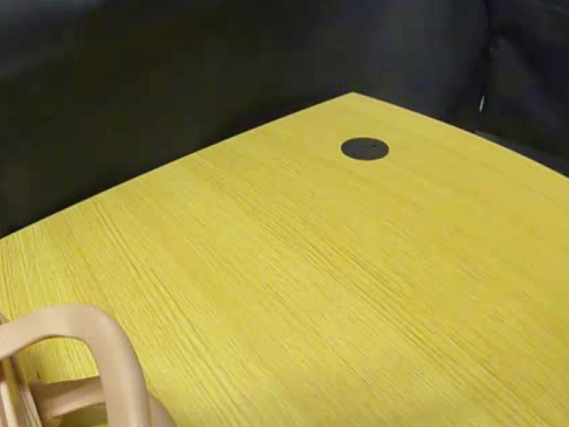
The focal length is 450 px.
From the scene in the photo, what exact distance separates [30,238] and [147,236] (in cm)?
12.7

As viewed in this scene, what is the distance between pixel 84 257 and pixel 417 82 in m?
0.581

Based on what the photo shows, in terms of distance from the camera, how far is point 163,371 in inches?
9.27

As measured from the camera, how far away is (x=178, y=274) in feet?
1.031

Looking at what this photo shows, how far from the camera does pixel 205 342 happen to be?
0.839 ft

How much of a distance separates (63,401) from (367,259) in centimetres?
23.2

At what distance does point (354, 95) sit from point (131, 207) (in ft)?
1.221

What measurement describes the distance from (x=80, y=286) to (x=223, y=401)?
16.7 centimetres

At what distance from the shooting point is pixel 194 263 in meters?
0.325

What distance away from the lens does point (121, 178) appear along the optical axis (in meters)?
0.424

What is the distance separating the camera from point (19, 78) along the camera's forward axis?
1.015 ft

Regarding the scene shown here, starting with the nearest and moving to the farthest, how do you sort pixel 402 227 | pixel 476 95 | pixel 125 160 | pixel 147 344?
pixel 147 344 → pixel 402 227 → pixel 125 160 → pixel 476 95

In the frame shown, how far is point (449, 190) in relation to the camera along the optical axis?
0.387m

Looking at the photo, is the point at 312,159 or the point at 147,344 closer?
the point at 147,344

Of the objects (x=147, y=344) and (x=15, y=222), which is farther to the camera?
(x=15, y=222)

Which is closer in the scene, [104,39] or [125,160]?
[104,39]

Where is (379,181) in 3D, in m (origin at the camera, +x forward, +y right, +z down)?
(0.406, 0.092, -0.035)

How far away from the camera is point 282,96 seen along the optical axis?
510 millimetres

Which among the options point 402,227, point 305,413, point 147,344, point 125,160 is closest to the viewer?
point 305,413

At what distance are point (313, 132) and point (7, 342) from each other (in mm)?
436

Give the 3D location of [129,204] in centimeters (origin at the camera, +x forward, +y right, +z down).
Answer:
(40.8, -15.2, -1.1)

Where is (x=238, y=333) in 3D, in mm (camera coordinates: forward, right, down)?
(262, -26, 84)

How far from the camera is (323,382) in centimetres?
22.8
